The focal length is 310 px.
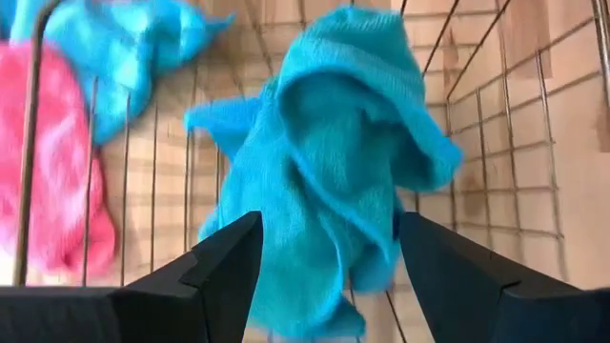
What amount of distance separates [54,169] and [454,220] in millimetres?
348

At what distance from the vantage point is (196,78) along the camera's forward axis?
286 millimetres

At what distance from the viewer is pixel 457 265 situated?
0.074 meters

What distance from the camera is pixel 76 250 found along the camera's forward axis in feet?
0.867

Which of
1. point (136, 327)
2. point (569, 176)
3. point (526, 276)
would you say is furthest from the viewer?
point (569, 176)

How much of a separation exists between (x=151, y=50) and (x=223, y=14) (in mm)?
74

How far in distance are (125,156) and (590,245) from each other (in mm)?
404

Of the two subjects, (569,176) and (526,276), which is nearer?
(526,276)

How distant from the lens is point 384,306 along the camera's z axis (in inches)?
9.86

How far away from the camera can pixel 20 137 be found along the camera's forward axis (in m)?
0.264

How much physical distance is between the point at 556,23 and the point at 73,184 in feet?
1.453

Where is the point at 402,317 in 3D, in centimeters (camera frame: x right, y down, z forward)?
(7.8, 11.6, 24.9)

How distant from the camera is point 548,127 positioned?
10.05 inches

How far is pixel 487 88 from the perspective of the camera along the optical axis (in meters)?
0.262

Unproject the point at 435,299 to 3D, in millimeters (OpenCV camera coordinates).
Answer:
(35, 34, 84)

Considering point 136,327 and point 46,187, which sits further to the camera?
point 46,187

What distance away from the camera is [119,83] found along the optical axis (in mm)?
280
